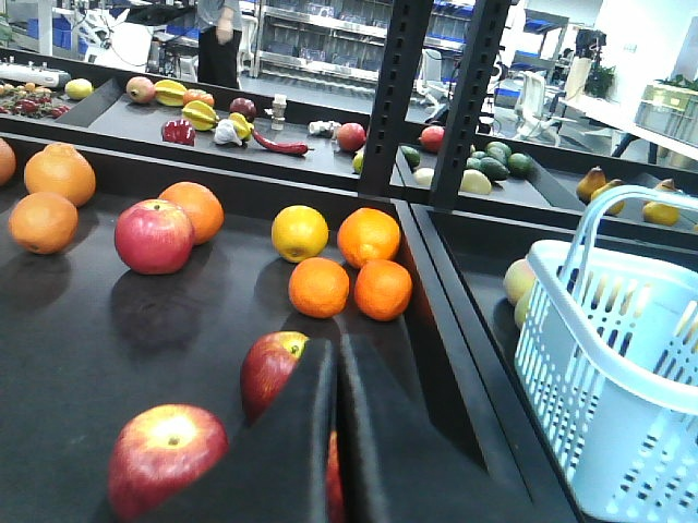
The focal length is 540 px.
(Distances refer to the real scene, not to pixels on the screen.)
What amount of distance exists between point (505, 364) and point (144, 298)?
1.342 ft

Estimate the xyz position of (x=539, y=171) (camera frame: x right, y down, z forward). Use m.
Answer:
(0.562, -0.187, 1.501)

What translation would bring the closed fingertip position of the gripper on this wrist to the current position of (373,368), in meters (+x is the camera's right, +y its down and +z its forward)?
(0.007, -0.006, -0.019)

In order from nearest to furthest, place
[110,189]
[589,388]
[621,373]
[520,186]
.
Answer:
[621,373]
[589,388]
[110,189]
[520,186]

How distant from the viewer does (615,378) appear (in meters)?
0.390

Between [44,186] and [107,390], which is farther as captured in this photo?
[44,186]

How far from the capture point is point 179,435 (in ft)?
1.170

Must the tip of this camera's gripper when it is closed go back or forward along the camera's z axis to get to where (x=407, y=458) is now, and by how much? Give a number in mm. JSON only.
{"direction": "back", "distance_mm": 47}

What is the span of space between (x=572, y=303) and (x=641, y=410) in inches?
4.12

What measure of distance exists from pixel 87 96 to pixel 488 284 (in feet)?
3.450

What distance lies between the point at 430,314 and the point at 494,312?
8.46 inches

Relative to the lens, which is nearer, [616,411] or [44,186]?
[616,411]

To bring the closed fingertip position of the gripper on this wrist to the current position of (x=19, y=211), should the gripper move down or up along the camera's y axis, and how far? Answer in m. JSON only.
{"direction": "up", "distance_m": 0.063}

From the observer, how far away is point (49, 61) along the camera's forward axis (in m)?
1.577

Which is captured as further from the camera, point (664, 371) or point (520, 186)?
point (520, 186)

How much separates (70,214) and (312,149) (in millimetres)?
814

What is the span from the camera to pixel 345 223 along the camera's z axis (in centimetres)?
80.7

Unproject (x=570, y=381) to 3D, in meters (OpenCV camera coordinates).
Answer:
(0.203, 0.124, 0.471)

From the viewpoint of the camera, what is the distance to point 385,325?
67.7cm

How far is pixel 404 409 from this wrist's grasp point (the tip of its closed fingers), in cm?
3.4

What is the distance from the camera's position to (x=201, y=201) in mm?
756

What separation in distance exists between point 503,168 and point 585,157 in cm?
45.7

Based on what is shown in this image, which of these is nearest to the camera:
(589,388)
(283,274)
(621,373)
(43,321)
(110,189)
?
(621,373)

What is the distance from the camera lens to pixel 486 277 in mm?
881

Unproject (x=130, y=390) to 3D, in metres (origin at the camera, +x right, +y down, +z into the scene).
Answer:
(-0.186, 0.137, 0.491)

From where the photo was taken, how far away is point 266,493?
6.4cm

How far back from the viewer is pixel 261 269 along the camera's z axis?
762 millimetres
